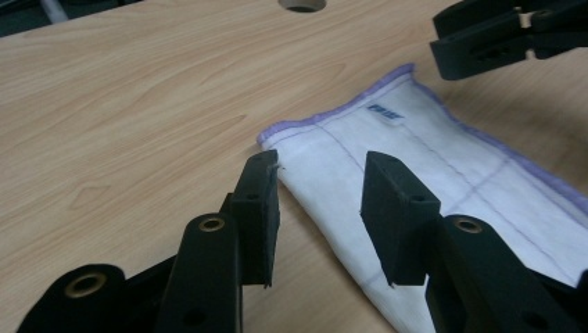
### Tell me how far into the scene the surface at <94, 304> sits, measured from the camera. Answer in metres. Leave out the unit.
0.052

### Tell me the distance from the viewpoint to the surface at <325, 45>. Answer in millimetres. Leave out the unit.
261

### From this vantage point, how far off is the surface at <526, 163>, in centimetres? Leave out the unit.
18.4

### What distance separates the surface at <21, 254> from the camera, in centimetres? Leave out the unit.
14.3

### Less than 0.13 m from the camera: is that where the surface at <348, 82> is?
no

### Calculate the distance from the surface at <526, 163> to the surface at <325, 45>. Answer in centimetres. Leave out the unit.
17.4

